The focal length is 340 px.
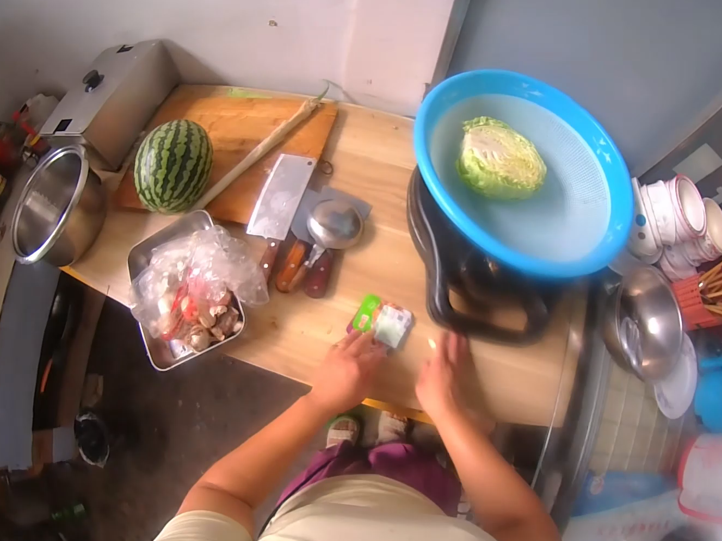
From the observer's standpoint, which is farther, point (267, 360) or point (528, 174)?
point (267, 360)

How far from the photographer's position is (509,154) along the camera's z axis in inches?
17.11

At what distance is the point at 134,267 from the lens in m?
0.530

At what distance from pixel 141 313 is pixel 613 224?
2.459 ft

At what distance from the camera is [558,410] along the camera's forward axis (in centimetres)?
49.1

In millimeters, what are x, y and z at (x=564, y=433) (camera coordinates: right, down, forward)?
(417, 323, 532)

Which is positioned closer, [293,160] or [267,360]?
[267,360]

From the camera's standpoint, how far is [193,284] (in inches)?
17.72

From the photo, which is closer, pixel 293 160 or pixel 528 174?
pixel 528 174

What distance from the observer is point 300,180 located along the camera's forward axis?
604mm

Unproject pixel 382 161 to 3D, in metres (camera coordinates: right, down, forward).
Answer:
(0.043, -0.223, 0.660)

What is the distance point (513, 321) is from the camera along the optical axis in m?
0.502

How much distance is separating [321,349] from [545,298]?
378mm

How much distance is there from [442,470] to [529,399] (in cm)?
21.7

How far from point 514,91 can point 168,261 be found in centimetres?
63.8

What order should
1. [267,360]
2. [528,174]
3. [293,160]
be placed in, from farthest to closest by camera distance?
1. [293,160]
2. [267,360]
3. [528,174]

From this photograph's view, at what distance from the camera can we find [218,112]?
2.193 feet

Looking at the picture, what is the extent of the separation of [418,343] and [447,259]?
0.496 feet

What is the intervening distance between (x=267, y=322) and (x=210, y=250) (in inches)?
6.62

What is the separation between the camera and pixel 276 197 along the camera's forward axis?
0.594 metres

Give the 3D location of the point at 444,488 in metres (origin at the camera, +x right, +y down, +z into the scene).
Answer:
(0.144, 0.370, 0.473)

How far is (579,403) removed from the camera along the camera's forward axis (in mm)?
534

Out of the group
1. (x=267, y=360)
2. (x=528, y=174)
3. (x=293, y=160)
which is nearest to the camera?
(x=528, y=174)
